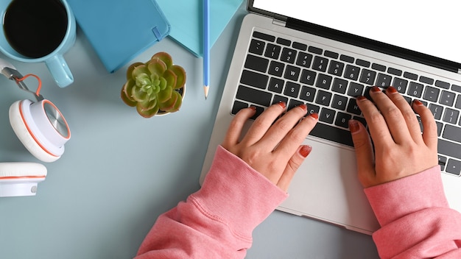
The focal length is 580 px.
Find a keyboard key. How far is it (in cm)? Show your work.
Position in the image: (332, 134)
Endpoints: (312, 129), (351, 140)
Size in the image = sqrt((351 - 312)^2 + (140 - 129)^2) = 41 px
True size ≈ 4.8 cm
Depth = focal length * true size / size in the image = 580 * 4.8 / 41 = 67.9 cm
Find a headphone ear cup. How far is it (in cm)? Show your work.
Position in the image: (33, 132)
Endpoints: (13, 103), (54, 160)
Size in the image = sqrt((54 - 13)^2 + (160 - 103)^2) = 70 px
True size ≈ 7.7 cm
Depth = focal length * true size / size in the image = 580 * 7.7 / 70 = 63.8 cm
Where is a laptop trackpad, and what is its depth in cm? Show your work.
Position in the image: (331, 190)
Endpoints: (304, 142), (367, 233)
Size in the image = sqrt((367 - 304)^2 + (233 - 142)^2) = 111 px
True size ≈ 13.1 cm
Depth = focal length * true size / size in the image = 580 * 13.1 / 111 = 68.5 cm
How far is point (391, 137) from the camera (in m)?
0.678
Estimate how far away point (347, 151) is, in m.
0.679
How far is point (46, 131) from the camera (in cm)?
63.2
